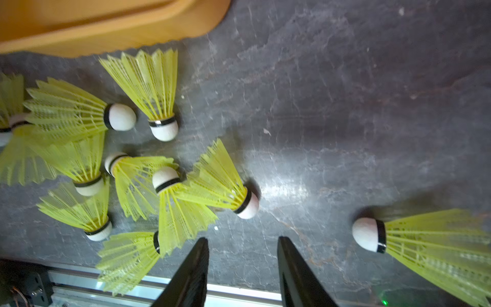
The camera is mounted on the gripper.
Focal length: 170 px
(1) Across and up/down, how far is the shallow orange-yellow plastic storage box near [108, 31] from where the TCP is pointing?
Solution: Go 94 mm left and 103 mm up.
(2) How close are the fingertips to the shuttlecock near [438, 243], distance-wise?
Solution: Approximately 151 mm.
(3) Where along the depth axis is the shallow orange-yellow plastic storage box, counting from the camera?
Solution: Approximately 119 mm.
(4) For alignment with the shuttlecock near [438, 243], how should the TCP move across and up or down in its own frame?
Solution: You'd move 147 mm right and 28 mm down.
